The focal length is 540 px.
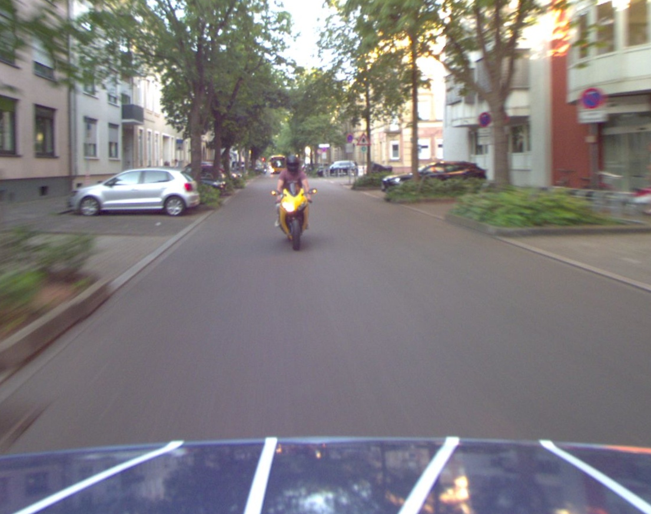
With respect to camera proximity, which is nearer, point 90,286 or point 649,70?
point 90,286

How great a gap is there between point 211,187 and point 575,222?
1172 centimetres

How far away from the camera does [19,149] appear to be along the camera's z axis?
16869 mm

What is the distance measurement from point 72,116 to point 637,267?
20.5m

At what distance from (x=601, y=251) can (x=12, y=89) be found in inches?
673

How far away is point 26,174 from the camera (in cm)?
1737

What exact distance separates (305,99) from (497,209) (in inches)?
776

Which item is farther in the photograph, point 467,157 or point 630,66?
point 467,157

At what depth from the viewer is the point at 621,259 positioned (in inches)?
386

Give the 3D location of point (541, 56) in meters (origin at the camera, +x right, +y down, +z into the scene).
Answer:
(8.78, -8.43, 22.24)

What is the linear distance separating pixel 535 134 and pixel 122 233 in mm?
18299

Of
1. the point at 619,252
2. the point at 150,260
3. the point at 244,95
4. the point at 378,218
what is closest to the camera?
the point at 150,260

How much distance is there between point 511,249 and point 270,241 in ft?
16.0

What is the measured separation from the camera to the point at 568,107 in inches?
833

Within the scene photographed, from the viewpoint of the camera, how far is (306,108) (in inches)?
1174

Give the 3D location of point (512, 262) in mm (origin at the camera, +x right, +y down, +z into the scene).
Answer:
(3130, 9, 9763)

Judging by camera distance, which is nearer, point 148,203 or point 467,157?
point 148,203

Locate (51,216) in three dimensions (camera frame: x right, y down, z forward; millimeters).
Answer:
(-7956, -1171, 14630)

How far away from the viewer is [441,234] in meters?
13.2

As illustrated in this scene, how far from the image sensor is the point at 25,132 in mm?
17078

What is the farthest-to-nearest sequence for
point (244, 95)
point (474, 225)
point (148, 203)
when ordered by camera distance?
1. point (244, 95)
2. point (148, 203)
3. point (474, 225)

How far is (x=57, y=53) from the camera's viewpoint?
6.13m

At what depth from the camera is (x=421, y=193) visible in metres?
20.8
